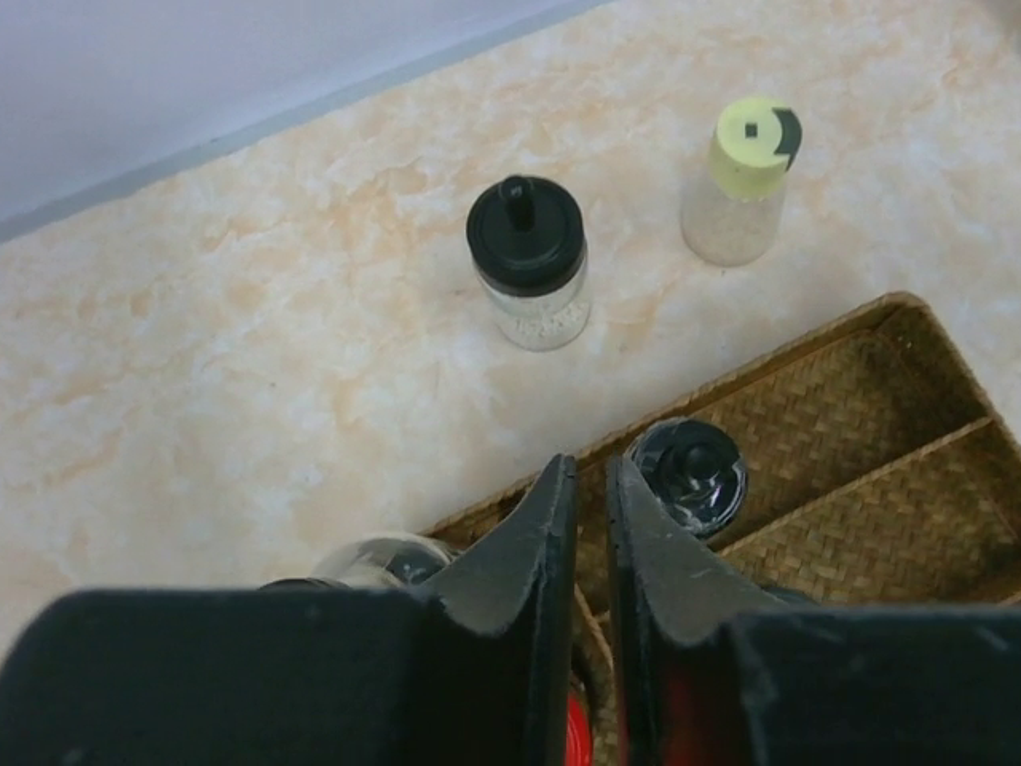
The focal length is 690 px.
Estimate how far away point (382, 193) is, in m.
0.495
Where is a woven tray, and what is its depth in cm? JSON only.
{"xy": [900, 511], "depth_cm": 42.2}
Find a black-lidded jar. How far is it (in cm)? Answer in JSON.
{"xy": [525, 222], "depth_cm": 35.2}
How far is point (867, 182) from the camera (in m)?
0.489
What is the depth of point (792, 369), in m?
0.449
